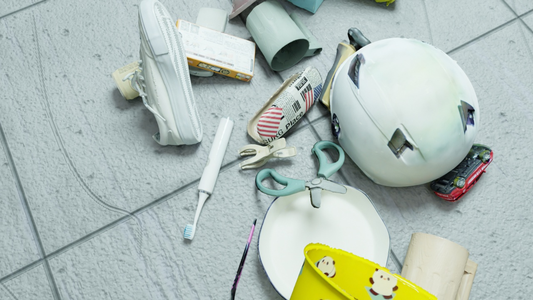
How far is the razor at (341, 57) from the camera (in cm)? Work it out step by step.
Opposite edges: (361, 32), (318, 100)
Real size across the view: about 15.0 cm
Size in the image = sqrt((361 - 318)^2 + (100 - 32)^2) = 80 px
Focal length: about 380 px
Depth = focal length * real size / size in the image = 380 * 15.0 / 80 = 71.2 cm
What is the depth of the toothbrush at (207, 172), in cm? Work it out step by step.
Opposite edges: (229, 118), (188, 239)
Real size across the view: about 22.0 cm
Size in the image = sqrt((229 - 188)^2 + (239 - 118)^2) = 128 px
Depth = focal length * real size / size in the image = 380 * 22.0 / 128 = 65.3 cm
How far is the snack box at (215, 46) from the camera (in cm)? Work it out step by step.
Opposite edges: (176, 25), (255, 50)
Real size across the view: about 15.3 cm
Size in the image = sqrt((255 - 176)^2 + (50 - 25)^2) = 83 px
Depth = focal length * real size / size in the image = 380 * 15.3 / 83 = 70.0 cm
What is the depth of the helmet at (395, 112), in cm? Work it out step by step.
Opposite edges: (331, 112), (480, 112)
Real size across the view: about 23.6 cm
Size in the image = 480 - 331 = 149 px
Depth = focal length * real size / size in the image = 380 * 23.6 / 149 = 60.2 cm
